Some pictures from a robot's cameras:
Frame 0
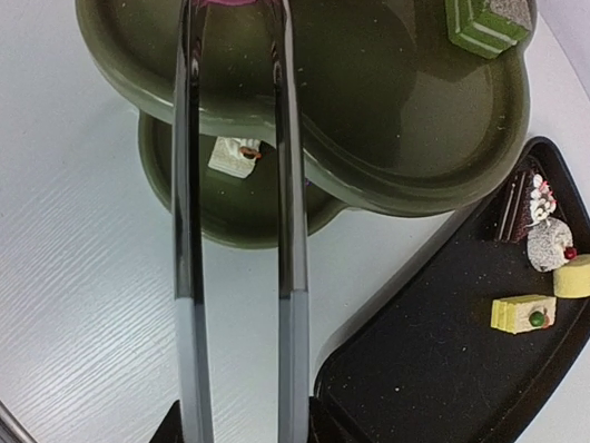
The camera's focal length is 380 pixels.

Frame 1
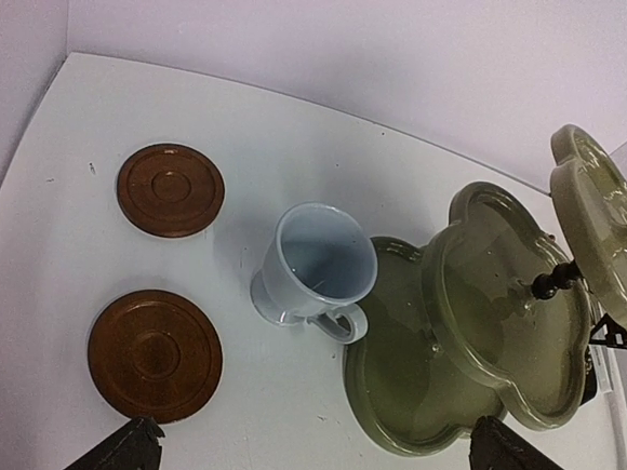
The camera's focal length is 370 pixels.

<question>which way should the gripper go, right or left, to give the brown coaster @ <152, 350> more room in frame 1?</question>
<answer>right</answer>
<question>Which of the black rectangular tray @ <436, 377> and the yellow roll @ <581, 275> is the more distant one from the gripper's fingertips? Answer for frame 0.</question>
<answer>the yellow roll</answer>
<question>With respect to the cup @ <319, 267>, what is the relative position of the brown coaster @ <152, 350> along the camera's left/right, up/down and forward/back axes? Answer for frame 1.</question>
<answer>left: 132 mm, down: 64 mm, back: 68 mm</answer>
